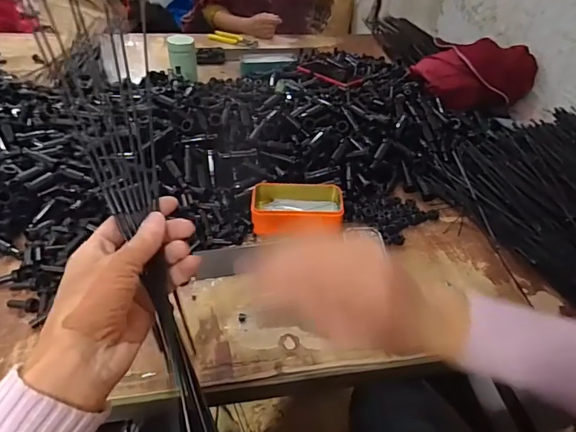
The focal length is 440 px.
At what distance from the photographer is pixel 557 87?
0.844 m

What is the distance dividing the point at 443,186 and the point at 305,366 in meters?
0.409

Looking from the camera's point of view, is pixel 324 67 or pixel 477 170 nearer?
pixel 477 170

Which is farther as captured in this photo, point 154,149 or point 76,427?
point 154,149

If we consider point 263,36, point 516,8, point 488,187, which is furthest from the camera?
point 263,36

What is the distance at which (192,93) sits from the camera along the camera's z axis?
0.864 meters

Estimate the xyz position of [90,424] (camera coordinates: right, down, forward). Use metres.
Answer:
(-0.117, 0.123, 0.268)

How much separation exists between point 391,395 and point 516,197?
1.221 ft

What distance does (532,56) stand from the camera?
0.885 metres

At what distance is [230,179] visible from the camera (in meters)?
0.748

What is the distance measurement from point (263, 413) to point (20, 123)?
2.962 feet

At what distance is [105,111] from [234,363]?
53.8cm

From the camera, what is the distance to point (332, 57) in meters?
1.059

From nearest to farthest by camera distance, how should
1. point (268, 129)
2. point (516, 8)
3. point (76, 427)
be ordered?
point (76, 427) → point (268, 129) → point (516, 8)

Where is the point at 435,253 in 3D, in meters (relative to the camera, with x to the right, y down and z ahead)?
(0.227, 0.057, 0.671)

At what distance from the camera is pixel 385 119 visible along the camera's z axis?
814 millimetres

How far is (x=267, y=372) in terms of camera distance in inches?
20.56

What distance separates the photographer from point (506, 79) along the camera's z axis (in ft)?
2.902

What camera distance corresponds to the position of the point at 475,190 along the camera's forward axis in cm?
71.5

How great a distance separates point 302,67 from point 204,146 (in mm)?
394

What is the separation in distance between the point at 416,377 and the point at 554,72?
682 millimetres

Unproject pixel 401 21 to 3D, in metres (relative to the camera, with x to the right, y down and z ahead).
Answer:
(0.362, -0.617, 1.366)

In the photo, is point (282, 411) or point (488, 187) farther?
point (282, 411)
